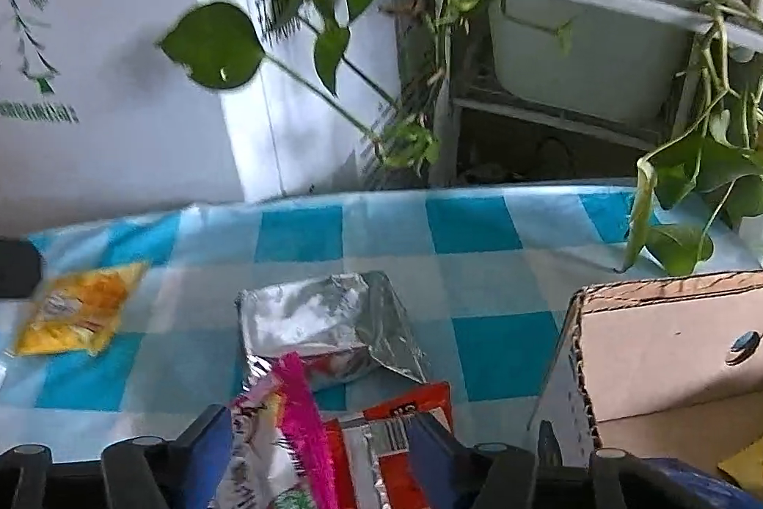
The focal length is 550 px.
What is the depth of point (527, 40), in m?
0.480
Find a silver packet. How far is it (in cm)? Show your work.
Location: (346, 324)
Edges: (242, 341), (409, 326)
Size in the image = sqrt((409 - 242)**2 + (341 - 326)**2) = 168 px
True size ~ 8.1 cm
Depth = focal length * true size / size in the image = 550 * 8.1 / 168 = 26.5 cm
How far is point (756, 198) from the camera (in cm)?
26.6
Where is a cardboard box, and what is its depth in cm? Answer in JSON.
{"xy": [644, 377], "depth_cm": 18.6}
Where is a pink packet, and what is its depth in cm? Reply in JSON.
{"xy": [277, 490], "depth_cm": 17.2}
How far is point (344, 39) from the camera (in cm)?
39.5
